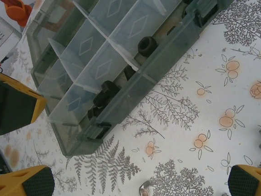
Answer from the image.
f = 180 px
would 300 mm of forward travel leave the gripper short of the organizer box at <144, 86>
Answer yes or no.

no

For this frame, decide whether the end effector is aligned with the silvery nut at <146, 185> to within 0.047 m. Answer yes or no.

no

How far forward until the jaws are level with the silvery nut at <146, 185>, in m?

0.085 m

